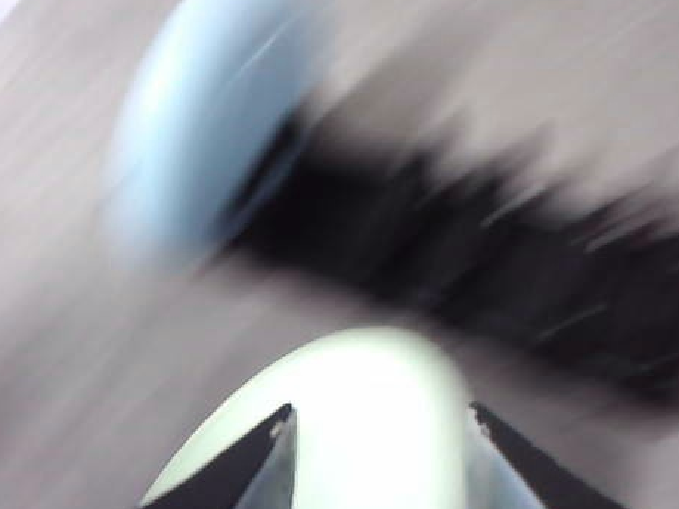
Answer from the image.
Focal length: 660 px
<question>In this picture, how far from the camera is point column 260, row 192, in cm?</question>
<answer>48.4 cm.</answer>
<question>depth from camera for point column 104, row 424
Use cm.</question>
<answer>48.0 cm.</answer>
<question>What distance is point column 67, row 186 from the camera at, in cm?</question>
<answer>62.8 cm.</answer>
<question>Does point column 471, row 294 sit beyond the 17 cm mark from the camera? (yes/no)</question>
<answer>Yes.</answer>
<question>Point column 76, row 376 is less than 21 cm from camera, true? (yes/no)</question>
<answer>No.</answer>
